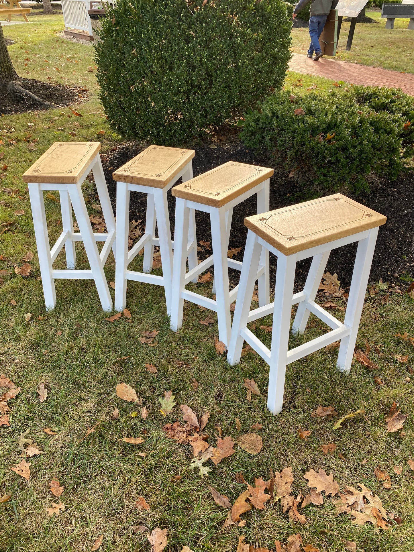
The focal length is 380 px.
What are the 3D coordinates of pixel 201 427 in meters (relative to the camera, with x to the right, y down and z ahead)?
(-0.04, 0.93, 2.33)

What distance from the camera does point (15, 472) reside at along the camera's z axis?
213 cm

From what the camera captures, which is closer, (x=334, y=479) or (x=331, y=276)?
(x=334, y=479)

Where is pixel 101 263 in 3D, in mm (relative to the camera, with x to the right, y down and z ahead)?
(-840, -102, 3008)

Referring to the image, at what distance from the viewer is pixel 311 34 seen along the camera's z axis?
34.0 ft

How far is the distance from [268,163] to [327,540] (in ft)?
12.8

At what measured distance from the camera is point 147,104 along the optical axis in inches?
179

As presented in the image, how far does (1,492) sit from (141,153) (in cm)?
242

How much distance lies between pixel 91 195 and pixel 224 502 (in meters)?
3.79

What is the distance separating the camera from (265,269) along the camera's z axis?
2.96m

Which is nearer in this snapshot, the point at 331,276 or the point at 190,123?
the point at 331,276

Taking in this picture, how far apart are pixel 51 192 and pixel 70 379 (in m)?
3.03

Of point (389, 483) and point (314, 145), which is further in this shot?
point (314, 145)

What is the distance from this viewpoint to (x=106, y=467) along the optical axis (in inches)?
84.7

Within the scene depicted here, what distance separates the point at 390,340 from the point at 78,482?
2356mm

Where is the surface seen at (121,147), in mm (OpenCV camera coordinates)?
(-1256, -1888, 5566)

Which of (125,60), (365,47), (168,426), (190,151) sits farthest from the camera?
(365,47)

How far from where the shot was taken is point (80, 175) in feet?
8.85

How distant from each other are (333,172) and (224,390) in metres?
2.41

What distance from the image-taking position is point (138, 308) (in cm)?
318

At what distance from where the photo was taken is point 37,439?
7.53 feet

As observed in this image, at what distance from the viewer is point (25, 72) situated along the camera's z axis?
913 cm

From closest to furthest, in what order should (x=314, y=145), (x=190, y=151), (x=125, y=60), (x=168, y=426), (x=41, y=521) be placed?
1. (x=41, y=521)
2. (x=168, y=426)
3. (x=190, y=151)
4. (x=314, y=145)
5. (x=125, y=60)
